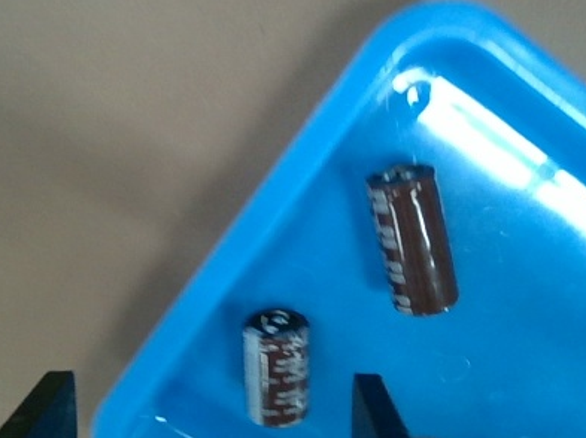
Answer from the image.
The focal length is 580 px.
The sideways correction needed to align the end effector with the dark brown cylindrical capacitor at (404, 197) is 73mm right.
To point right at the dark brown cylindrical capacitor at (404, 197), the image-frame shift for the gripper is up.
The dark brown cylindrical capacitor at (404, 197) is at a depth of 234mm.
